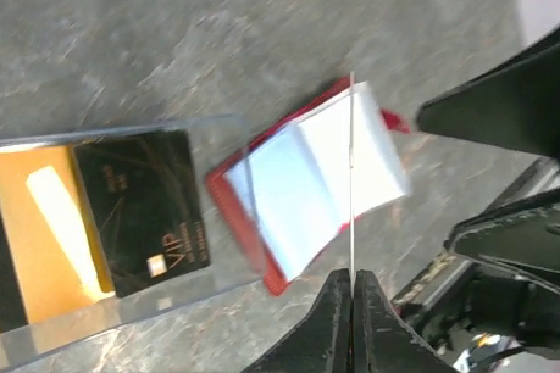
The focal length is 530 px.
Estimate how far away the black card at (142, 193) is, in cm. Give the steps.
True span ≈ 8.4 cm
Edges: (129, 137), (163, 280)
Span in the image = √((163 − 129)² + (280 − 137)²) = 147 px
Depth = focal length × true span ÷ span in the image = 530 × 8.4 ÷ 147 = 30.3 cm
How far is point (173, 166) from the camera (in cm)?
30.9
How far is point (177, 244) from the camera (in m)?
0.313
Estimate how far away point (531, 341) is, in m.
0.503
